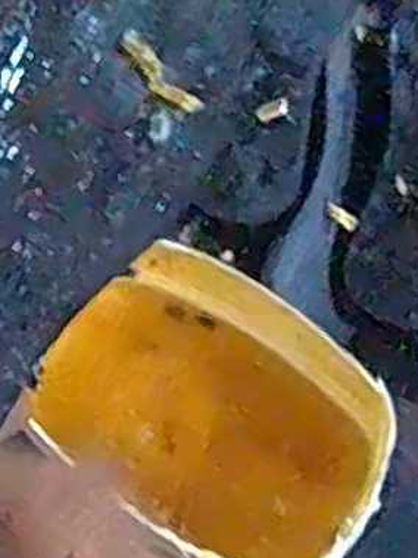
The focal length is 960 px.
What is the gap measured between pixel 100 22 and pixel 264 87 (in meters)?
0.12

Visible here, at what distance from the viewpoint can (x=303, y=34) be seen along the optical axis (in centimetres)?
60.0

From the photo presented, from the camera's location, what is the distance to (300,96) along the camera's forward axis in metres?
0.58

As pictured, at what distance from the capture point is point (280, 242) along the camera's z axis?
56.8 cm

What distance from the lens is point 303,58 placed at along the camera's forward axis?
59.6 centimetres

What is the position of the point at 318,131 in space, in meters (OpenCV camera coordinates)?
(0.067, -0.089, 0.583)

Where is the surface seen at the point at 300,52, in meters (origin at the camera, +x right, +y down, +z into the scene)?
(0.058, -0.142, 0.597)

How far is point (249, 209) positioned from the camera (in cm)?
56.5

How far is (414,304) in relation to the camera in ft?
1.88

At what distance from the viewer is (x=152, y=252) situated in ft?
1.73

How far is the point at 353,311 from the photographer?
580 mm

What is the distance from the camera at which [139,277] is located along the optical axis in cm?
53.9

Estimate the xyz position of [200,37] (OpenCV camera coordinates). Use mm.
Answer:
(-5, -154, 601)
